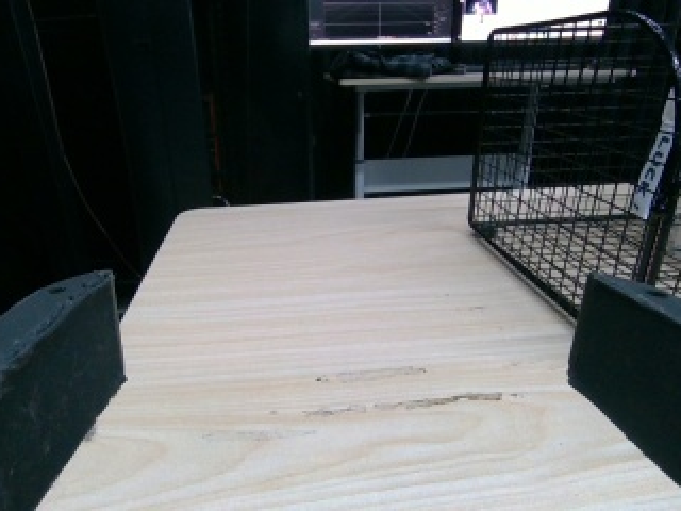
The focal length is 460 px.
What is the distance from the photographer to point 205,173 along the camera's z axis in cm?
150.1

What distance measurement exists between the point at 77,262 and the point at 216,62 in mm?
863

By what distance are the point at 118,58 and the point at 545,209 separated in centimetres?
122.5

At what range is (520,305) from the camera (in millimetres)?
311

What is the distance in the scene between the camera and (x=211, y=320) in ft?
0.953

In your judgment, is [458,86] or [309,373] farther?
[458,86]

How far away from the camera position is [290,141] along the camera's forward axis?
65.15 inches

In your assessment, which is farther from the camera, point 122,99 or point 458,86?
point 458,86

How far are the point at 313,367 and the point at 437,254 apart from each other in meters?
0.177

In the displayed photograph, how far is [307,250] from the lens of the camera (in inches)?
15.58

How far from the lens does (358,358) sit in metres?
0.255

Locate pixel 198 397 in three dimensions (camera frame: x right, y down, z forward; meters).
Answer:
(-0.070, 0.070, 0.223)

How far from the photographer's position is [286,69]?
61.07 inches

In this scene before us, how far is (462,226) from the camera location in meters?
0.450

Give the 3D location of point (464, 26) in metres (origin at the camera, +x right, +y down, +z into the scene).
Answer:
(0.484, -0.897, 1.846)

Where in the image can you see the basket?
[575, 128]

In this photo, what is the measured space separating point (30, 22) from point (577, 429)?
1.418 meters

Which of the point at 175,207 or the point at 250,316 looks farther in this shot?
the point at 175,207
